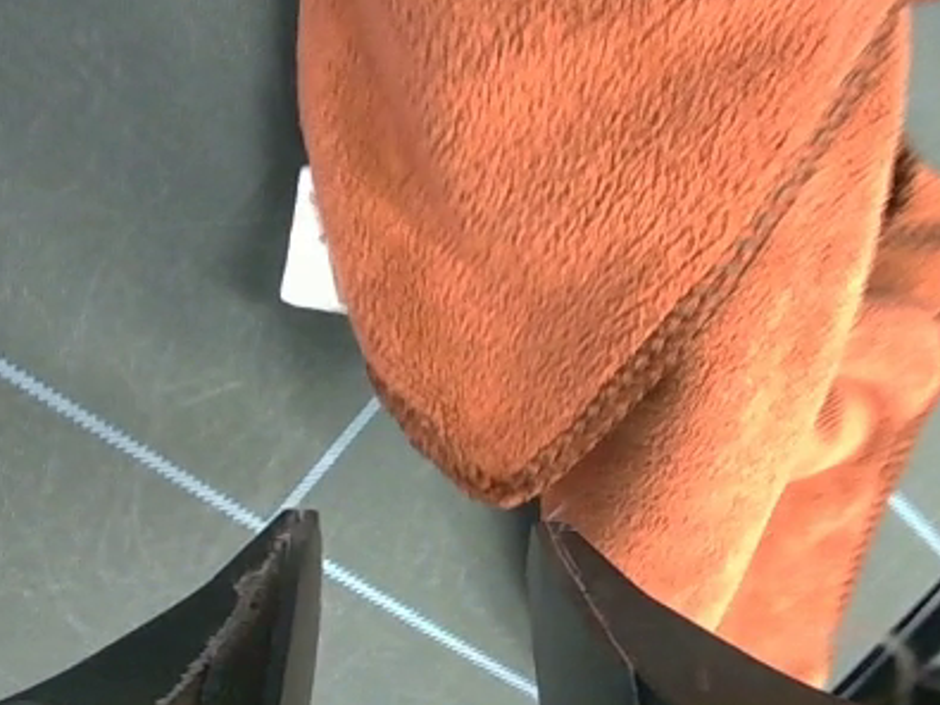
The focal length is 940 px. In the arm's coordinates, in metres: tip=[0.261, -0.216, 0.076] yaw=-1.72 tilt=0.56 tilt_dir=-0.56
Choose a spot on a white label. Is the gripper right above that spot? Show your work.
White label: at (308, 287)
Going straight down, the gripper lands at: (355, 402)
Error right in the picture ≈ -0.010 m
Error up in the picture ≈ 0.029 m
Picture right, in the arm's axes = (cos(yaw), sin(yaw)) = (cos(-1.72), sin(-1.72)) = (-0.149, -0.989)
Picture up, in the arm's axes = (-sin(yaw), cos(yaw)) = (0.989, -0.149)
Move = error right × picture right + error up × picture up = -0.010 × (-0.149, -0.989) + 0.029 × (0.989, -0.149) = (0.030, 0.006) m
New position = tip + move = (0.261, -0.216) + (0.030, 0.006) = (0.291, -0.210) m
Length of the move = √(0.030² + 0.006²) = 0.031 m
Lined up (within 0.02 m)? 0.031 ≥ 0.02, so no
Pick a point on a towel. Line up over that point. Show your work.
Towel: at (658, 272)
Going straight down, the gripper lands at: (355, 402)
Error right in the picture ≈ 0.040 m
Error up in the picture ≈ 0.039 m
Picture right, in the arm's axes = (cos(yaw), sin(yaw)) = (cos(-1.72), sin(-1.72)) = (-0.149, -0.989)
Picture up, in the arm's axes = (-sin(yaw), cos(yaw)) = (0.989, -0.149)
Move = error right × picture right + error up × picture up = 0.040 × (-0.149, -0.989) + 0.039 × (0.989, -0.149) = (0.033, -0.045) m
New position = tip + move = (0.261, -0.216) + (0.033, -0.045) = (0.294, -0.261) m
Length of the move = √(0.033² + (-0.045)²) = 0.056 m
Lined up to begin with (within 0.02 m)? 0.056 ≥ 0.02, so no
